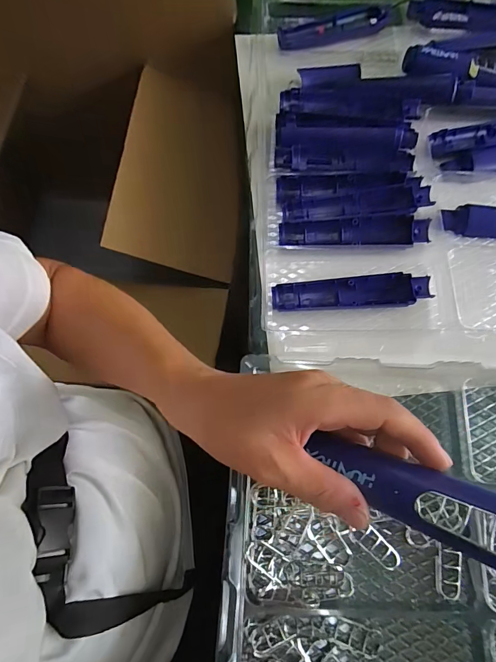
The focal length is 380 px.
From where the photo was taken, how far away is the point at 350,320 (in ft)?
1.348

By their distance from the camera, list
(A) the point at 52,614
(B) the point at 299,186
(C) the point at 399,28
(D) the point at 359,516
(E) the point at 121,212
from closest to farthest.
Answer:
(D) the point at 359,516 < (A) the point at 52,614 < (B) the point at 299,186 < (C) the point at 399,28 < (E) the point at 121,212

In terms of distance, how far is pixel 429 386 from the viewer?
0.370 meters

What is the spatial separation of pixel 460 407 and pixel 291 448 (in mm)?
241

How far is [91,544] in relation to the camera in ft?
1.007

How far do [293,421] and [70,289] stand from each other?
25.9cm

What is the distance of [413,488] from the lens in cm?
19.2

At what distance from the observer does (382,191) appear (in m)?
0.464

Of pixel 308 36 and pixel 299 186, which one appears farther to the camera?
pixel 308 36

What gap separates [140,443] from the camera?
1.368 feet

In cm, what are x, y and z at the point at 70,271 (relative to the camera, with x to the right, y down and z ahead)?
(-16.1, -4.7, 38.6)

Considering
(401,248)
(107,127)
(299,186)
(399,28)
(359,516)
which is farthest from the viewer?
(107,127)

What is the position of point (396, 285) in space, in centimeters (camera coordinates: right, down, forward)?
(16.5, -4.2, 41.1)

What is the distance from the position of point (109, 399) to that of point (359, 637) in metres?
0.376

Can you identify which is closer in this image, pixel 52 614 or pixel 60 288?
pixel 52 614

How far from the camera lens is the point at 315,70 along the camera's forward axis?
0.574 meters

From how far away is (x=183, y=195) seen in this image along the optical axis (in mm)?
739

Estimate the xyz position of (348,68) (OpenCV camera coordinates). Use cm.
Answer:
(14.5, -34.4, 57.1)

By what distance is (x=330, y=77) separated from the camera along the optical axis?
0.566 meters

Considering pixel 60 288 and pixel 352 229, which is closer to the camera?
pixel 60 288

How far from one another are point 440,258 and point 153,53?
0.615m

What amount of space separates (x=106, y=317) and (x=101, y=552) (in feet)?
0.651
